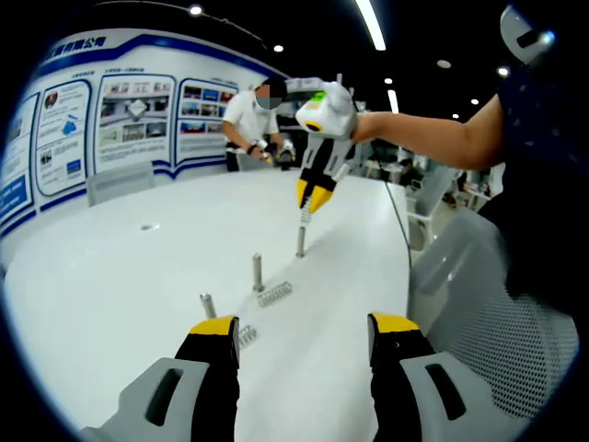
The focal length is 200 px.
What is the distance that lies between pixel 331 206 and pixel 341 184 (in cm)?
51.9

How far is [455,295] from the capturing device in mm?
184

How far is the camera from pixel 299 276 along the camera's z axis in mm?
309

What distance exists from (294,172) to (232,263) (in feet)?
4.144

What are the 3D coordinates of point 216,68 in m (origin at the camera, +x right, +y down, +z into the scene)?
(-1.103, -2.097, 1.793)

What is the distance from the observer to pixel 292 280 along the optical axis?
0.298m

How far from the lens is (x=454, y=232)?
0.257 metres

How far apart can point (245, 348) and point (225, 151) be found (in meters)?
2.803

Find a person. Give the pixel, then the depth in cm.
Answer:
[250,124], 126.1 cm

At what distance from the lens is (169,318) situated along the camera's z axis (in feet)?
0.620

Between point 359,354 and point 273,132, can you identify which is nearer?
point 359,354

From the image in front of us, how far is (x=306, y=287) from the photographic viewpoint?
0.284 m

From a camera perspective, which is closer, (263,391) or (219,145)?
(263,391)

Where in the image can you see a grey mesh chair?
(497,305)

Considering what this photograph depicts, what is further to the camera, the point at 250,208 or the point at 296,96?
the point at 296,96

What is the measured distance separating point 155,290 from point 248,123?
1.332 m

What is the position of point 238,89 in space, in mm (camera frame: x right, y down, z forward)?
(-897, -2012, 2274)

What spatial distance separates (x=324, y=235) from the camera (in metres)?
0.462

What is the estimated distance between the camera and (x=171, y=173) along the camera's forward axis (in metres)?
1.910
